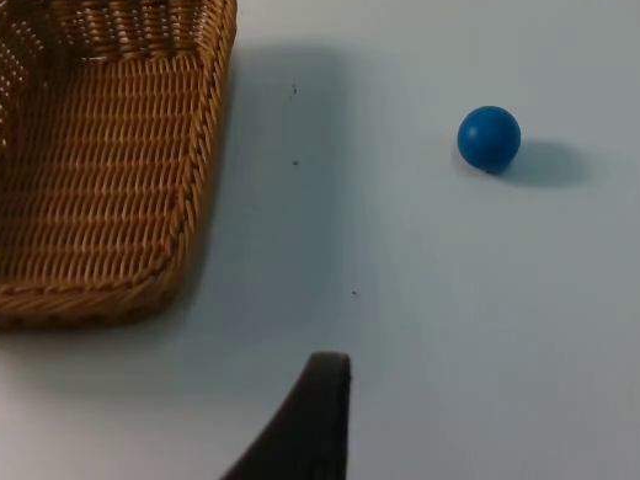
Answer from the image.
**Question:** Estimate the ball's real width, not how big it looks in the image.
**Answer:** The ball: about 0.043 m.

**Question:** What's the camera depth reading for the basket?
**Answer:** About 0.545 m.

